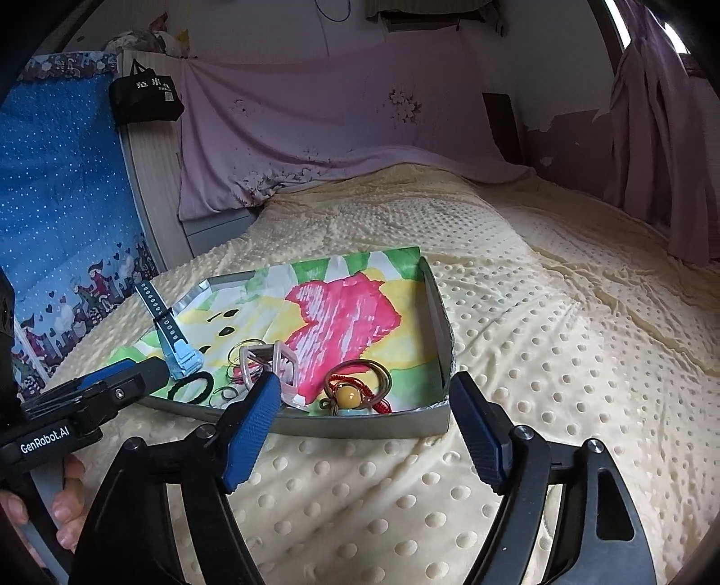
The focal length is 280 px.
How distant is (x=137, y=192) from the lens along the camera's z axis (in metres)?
0.890

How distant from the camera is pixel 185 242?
49.01 inches

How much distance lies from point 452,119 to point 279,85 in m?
0.981

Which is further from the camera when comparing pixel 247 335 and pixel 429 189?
pixel 429 189

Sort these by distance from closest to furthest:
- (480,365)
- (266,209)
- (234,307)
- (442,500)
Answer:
(442,500)
(480,365)
(234,307)
(266,209)

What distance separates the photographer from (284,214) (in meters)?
0.942

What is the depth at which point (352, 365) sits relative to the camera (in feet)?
0.768

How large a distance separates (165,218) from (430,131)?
4.735 ft

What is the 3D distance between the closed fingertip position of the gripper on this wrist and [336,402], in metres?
0.061

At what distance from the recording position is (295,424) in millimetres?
167

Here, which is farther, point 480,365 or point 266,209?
point 266,209

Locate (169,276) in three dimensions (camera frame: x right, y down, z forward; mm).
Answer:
(-431, -62, 510)

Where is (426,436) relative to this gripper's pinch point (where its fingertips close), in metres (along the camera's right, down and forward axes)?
(0.042, 0.051, 0.035)

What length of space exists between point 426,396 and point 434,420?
0.120 feet

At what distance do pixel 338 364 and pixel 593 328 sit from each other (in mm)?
268

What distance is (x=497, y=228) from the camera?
47.1 cm

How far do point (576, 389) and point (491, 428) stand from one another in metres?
0.154

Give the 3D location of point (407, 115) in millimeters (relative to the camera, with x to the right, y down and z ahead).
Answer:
(240, -999, 1211)

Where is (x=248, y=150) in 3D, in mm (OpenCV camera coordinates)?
(-587, -797, 1191)

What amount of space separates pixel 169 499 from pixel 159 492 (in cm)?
12.7

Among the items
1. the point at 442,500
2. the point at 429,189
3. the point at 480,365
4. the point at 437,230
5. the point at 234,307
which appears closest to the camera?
the point at 442,500

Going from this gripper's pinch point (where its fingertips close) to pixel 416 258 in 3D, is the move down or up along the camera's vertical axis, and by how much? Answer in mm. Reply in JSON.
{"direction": "up", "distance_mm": 95}

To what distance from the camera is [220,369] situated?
250 millimetres

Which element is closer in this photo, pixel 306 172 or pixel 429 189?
pixel 429 189

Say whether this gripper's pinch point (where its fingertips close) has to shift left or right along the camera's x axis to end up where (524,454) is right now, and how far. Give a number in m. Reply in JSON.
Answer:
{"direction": "right", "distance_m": 0.044}

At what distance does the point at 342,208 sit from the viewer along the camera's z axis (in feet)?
2.896

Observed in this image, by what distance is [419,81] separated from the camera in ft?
3.692
